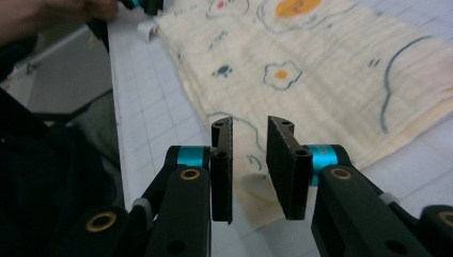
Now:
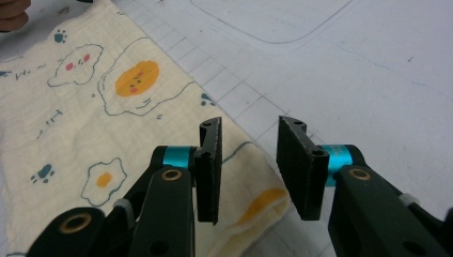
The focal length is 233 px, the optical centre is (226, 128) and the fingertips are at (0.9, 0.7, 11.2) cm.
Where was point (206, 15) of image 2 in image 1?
out of view
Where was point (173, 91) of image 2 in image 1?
[342, 8]
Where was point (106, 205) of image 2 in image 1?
[287, 89]
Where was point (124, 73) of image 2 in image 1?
[282, 1]
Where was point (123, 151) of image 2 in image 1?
[295, 55]
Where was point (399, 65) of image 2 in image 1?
out of view
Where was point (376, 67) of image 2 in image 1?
out of view
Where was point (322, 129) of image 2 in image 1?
out of view
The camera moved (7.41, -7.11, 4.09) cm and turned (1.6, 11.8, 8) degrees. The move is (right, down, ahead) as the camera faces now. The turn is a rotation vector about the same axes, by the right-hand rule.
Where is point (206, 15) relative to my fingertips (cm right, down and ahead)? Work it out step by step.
In image 1: out of view, so can't triangulate
Depth by eye ≈ 20.5 cm
Right of the camera = (x − centre x) × depth ÷ focal length = (206 − 226) × 20.5 ÷ 233 = -1.8 cm
Down from the camera = (y − centre y) × depth ÷ focal length = (15 − 128) × 20.5 ÷ 233 = -9.9 cm
From the fingertips = (right, down, depth) − fingertips = (-1.8, -9.9, 20.5) − (0.9, 0.7, 11.2) = (-2.7, -10.6, 9.3) cm
Is that point where the fingertips would close? no
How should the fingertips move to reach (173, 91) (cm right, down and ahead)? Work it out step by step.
In image 1: (342, 8)
Lens distortion: small
With the camera's turn undone = (342, 8) rotated by (-1.6, -11.8, -8) degrees = (271, 13)
Shift in x = 271 − 173 = 98 px
Pixels from centre = 271 − 226 = 45 px
Depth = (focal length × move right − pixels from centre × move ahead) ÷ shift = (233 × 7.41 − 45 × 4.09) ÷ 98 = (1726.53 − 184.05) ÷ 98 = 1542.48 ÷ 98 = 15.7 cm
Right of the camera = (x − centre x) × depth ÷ focal length = (173 − 226) × 15.7 ÷ 233 = -3.6 cm
Down from the camera = (y − centre y) × depth ÷ focal length = (91 − 128) × 15.7 ÷ 233 = -2.5 cm
From the fingertips = (right, down, depth) − fingertips = (-3.6, -2.5, 15.7) − (0.9, 0.7, 11.2) = (-4.5, -3.2, 4.5) cm
Is that point where the fingertips would close? no
